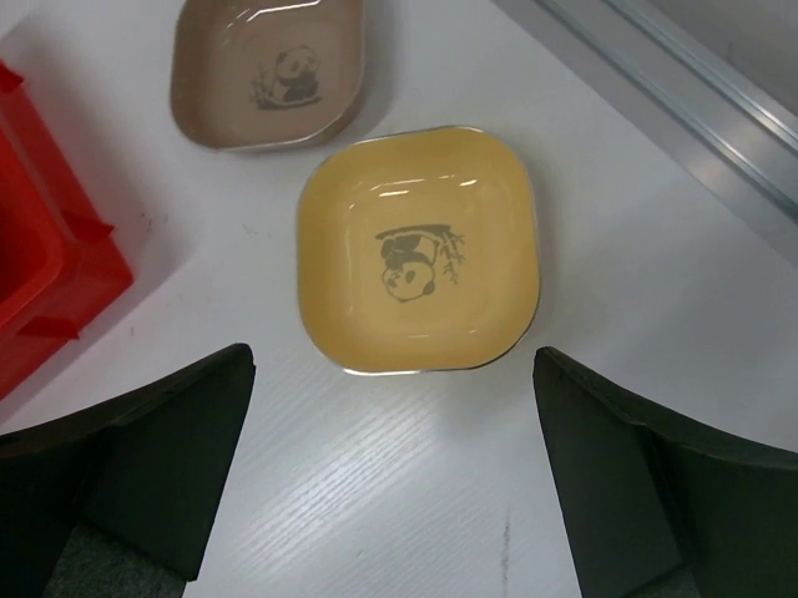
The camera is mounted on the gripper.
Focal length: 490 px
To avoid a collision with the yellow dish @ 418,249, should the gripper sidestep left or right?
left
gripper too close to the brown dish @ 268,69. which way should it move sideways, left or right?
right
